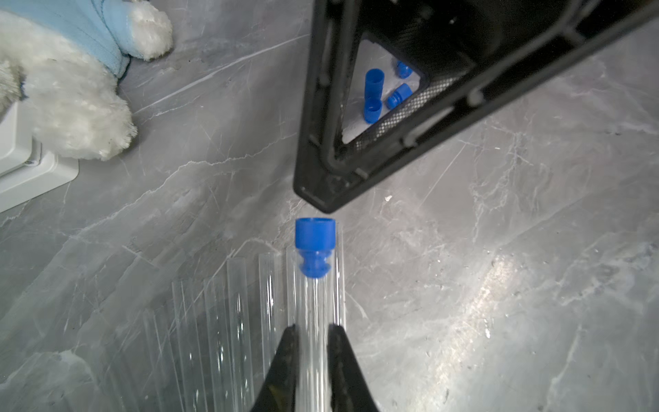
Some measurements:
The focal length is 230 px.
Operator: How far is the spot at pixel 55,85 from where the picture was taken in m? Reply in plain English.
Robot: Looking through the camera, the spot at pixel 55,85 is about 0.197 meters away.
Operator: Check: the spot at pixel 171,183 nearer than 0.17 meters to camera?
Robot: Nope.
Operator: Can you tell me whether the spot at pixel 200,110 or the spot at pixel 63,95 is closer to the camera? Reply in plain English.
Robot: Comparing the spot at pixel 200,110 and the spot at pixel 63,95, the smaller distance from the camera belongs to the spot at pixel 63,95.
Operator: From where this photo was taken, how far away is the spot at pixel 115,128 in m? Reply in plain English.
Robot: From the viewpoint of this photo, the spot at pixel 115,128 is 0.209 meters away.
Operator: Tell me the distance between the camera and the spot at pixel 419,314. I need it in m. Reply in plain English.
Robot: From where the picture was taken, the spot at pixel 419,314 is about 0.175 meters away.
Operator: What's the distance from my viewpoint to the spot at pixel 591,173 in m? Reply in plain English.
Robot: The spot at pixel 591,173 has a depth from the camera of 0.181 meters.
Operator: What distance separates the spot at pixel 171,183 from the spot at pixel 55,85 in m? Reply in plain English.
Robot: A string stretched from the spot at pixel 171,183 to the spot at pixel 55,85 would measure 0.113 meters.
